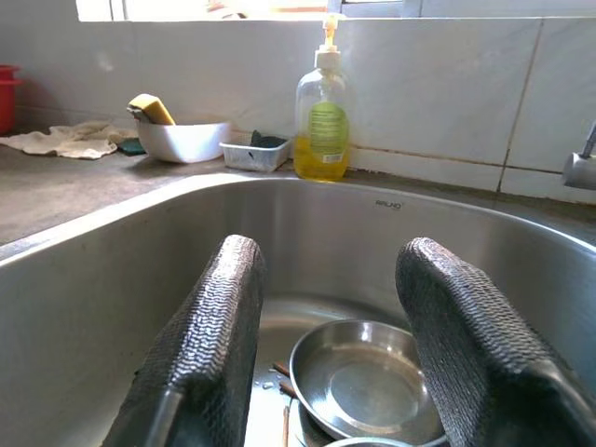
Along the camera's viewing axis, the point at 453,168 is 18.3 inches out.
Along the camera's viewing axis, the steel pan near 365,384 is 16.7 inches out.
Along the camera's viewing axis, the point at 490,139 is 17.2 inches out.
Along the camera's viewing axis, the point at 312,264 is 20.0 inches out.
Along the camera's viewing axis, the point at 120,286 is 13.8 inches out.
